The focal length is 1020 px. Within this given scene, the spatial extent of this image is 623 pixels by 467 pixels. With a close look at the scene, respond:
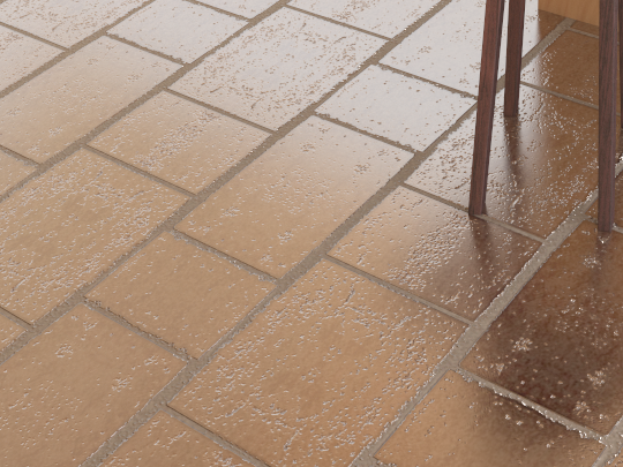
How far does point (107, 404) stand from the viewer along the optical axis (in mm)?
2109

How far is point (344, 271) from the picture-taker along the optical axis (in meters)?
2.30

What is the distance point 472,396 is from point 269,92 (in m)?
1.22

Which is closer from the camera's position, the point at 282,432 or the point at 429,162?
the point at 282,432

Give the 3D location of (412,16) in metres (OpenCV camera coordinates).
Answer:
(0.30, -0.64, 3.09)

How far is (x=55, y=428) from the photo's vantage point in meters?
2.08

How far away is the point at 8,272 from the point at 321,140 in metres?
0.83

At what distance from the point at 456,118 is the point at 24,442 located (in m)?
1.33

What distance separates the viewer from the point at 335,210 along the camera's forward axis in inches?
97.2

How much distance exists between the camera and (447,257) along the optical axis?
2291 mm

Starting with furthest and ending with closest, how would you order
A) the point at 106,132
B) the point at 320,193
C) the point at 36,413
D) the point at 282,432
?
the point at 106,132, the point at 320,193, the point at 36,413, the point at 282,432

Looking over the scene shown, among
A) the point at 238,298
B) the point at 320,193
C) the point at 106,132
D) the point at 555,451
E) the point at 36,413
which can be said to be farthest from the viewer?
the point at 106,132

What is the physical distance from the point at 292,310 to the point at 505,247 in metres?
0.50

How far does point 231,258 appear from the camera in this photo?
7.84 ft

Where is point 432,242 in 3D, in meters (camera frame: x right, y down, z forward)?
(0.28, 0.02, 2.34)

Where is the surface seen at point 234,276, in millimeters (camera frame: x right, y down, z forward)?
(-172, 98, 2344)

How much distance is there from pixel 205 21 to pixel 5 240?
1026mm

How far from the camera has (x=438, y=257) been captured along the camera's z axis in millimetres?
2295

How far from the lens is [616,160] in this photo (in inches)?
97.1

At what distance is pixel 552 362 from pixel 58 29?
1985 mm

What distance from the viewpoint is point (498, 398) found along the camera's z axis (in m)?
1.97

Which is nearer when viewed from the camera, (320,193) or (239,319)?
(239,319)

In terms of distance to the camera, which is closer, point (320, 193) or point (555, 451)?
point (555, 451)
